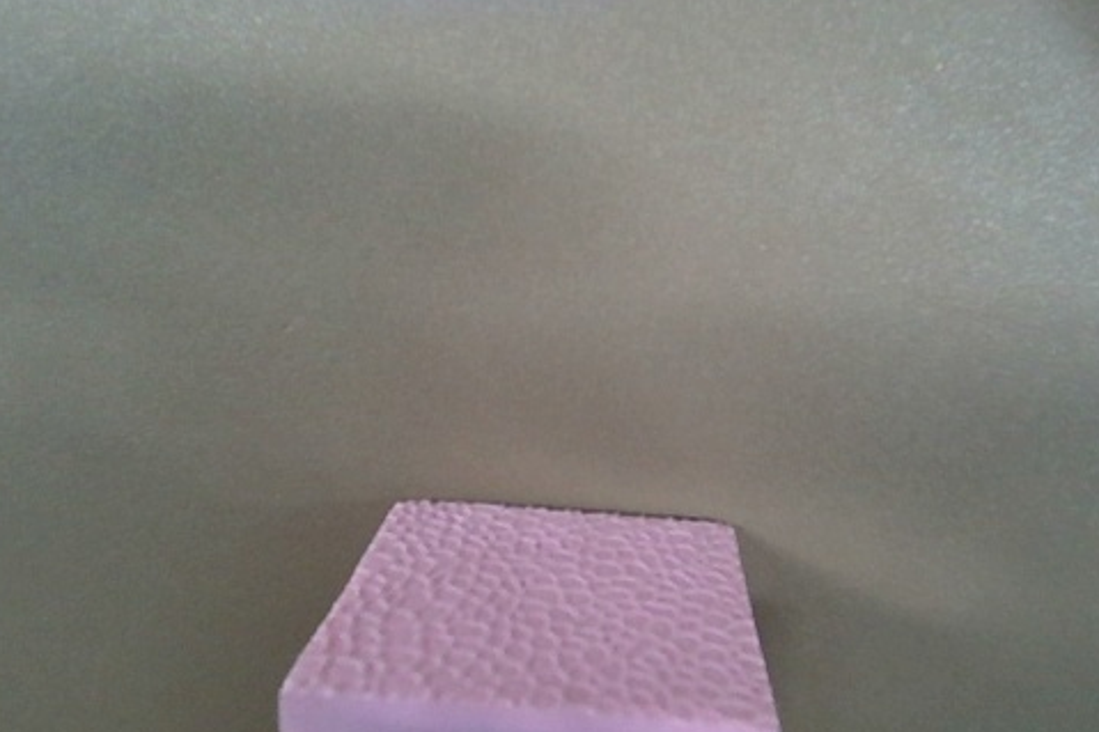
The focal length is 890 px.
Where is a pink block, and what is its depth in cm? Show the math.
Location: (531, 659)
Opposite edges: (309, 645), (770, 693)
Apparent size = √((770 − 309)² + (693 − 645)²) = 463 px
True size ≈ 5.9 cm
Depth = focal length × true size / apparent size = 890 × 5.9 / 463 = 11.3 cm
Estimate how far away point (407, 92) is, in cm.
14.1
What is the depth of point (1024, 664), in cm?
16.4
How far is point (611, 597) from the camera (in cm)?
13.2
